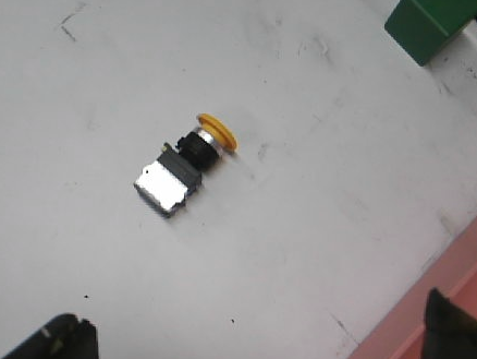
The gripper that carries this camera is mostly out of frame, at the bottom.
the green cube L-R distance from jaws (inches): right by 5.7
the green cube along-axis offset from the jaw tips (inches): 13.5
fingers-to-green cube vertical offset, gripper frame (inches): up by 2.7
